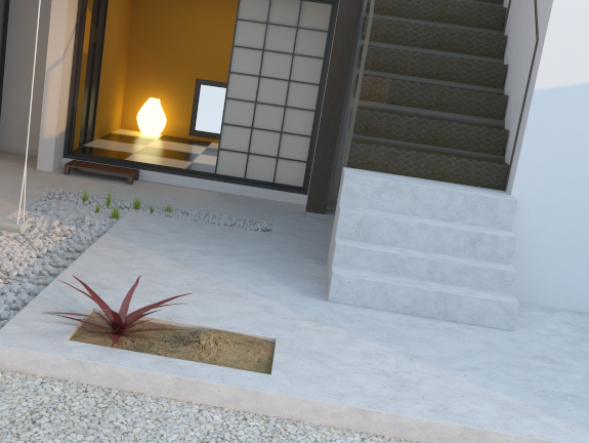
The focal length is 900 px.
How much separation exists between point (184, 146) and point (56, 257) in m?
5.41

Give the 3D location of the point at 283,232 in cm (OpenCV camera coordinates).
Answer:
(-10, 9, 754)

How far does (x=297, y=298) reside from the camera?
5.69 meters

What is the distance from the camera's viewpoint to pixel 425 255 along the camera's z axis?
5.94 m

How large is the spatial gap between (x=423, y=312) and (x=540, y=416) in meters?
1.43

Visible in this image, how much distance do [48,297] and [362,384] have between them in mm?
1796

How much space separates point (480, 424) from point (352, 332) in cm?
117

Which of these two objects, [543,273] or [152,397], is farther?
[543,273]

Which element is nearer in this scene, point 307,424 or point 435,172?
point 307,424

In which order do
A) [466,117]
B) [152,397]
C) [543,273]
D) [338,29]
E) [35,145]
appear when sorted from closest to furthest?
[152,397] < [543,273] < [466,117] < [338,29] < [35,145]

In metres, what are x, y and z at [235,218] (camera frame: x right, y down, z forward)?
(-0.52, -0.02, 7.90)

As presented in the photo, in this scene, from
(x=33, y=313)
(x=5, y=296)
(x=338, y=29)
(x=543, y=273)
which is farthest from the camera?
(x=338, y=29)

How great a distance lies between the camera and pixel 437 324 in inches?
222

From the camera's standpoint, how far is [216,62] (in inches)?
463

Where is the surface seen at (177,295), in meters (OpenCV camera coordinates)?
(-0.63, 0.40, 4.87)

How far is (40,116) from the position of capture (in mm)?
9598

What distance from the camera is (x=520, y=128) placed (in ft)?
21.0

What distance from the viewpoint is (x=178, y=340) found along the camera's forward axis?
4.59m

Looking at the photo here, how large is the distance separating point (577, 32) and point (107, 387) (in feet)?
12.8

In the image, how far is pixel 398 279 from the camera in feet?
19.2

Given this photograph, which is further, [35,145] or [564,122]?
[35,145]

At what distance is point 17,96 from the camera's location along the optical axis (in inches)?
376

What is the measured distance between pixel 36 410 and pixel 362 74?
11.6 ft
